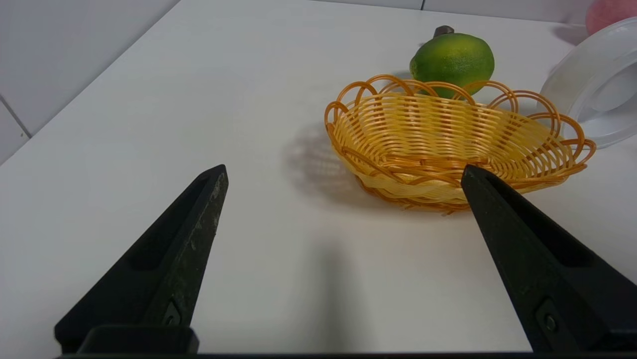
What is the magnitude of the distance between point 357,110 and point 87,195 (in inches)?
8.60

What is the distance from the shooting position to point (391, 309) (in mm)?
188

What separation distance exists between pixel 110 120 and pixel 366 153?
24.7 cm

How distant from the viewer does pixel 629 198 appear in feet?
0.838

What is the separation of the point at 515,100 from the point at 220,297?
0.883ft

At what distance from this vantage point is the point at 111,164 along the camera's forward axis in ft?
0.873

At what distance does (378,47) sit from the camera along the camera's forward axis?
0.443m

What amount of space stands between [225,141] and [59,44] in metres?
0.205

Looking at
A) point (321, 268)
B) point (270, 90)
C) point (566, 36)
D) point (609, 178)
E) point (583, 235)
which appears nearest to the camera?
point (321, 268)

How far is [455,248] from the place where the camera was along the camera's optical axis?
0.720ft

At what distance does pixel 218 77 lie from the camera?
0.369 meters

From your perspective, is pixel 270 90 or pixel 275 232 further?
pixel 270 90

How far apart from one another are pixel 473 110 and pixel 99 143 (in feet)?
1.064

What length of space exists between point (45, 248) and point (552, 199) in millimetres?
367

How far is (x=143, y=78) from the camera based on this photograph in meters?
0.363

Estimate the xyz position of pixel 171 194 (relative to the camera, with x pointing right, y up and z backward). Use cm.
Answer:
(-11.3, -1.0, -24.6)

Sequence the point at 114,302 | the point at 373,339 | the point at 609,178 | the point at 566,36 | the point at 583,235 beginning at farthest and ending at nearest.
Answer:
the point at 566,36 > the point at 609,178 > the point at 583,235 > the point at 373,339 > the point at 114,302

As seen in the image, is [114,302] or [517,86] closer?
[114,302]

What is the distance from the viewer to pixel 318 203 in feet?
0.799

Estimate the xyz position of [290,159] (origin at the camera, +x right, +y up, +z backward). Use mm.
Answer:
(-23, 19, -277)

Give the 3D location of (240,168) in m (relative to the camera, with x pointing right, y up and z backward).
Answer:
(-0.064, 0.011, -0.268)

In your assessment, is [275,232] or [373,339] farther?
[275,232]

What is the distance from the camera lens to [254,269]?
0.203 meters
